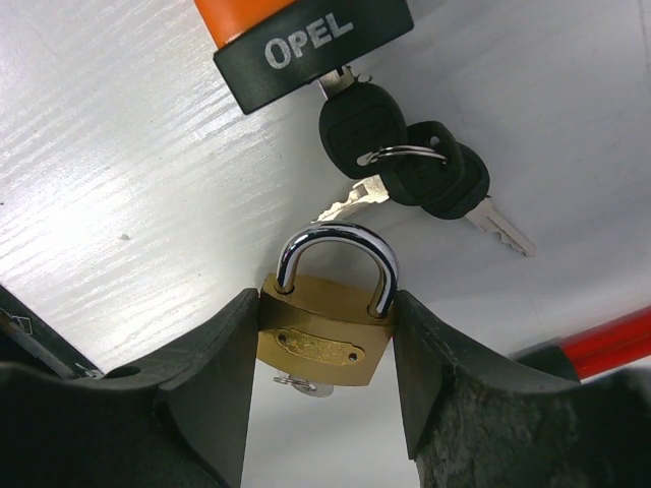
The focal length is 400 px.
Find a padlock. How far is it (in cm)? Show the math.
Location: (327, 330)
Edge pixels: (260, 296), (392, 308)
Span in the image = sqrt((392 - 260)^2 + (308 - 296)^2) = 133 px
Physical span ≈ 4.4 cm
Distance = focal length * physical span / span in the image = 400 * 4.4 / 133 = 13.2 cm
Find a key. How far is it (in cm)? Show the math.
Location: (360, 119)
Edge pixels: (320, 136), (397, 106)
Span in the image = sqrt((397 - 320)^2 + (136 - 106)^2) = 83 px
Physical span ≈ 2.1 cm
Distance = focal length * physical span / span in the image = 400 * 2.1 / 83 = 10.1 cm
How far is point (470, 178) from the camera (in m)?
0.118
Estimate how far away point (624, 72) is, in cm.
10.5
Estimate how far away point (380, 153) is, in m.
0.106
